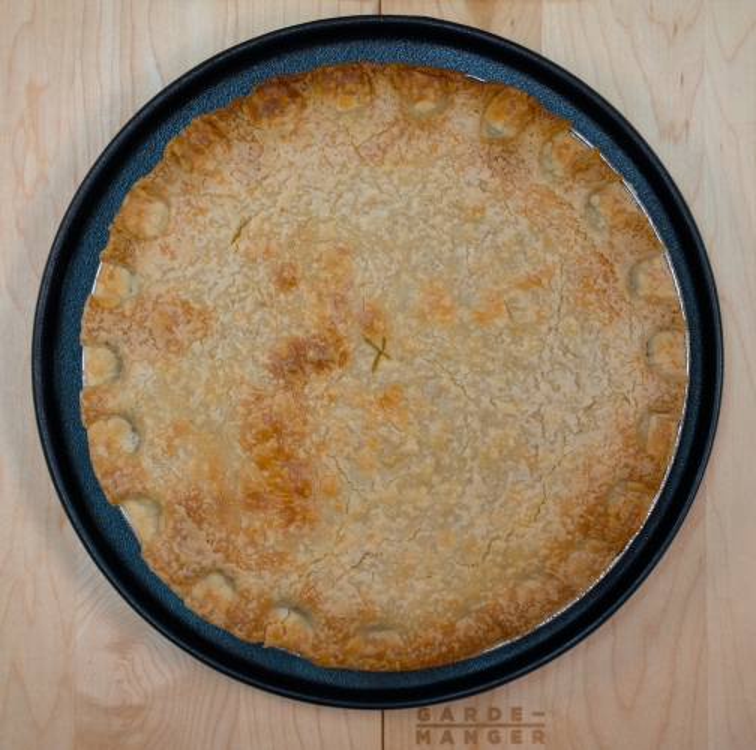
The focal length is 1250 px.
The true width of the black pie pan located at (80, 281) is 11.9 inches.
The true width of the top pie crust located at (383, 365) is 10.0 inches.
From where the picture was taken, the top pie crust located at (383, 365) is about 20.9 inches away.
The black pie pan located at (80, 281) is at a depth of 22.1 inches.
